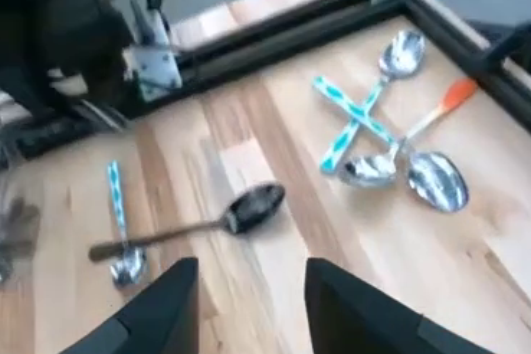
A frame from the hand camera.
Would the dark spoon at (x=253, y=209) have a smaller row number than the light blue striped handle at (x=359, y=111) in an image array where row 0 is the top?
no
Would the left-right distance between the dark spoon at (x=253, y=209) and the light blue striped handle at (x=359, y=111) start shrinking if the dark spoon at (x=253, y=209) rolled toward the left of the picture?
no
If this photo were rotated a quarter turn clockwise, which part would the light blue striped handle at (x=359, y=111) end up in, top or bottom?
bottom
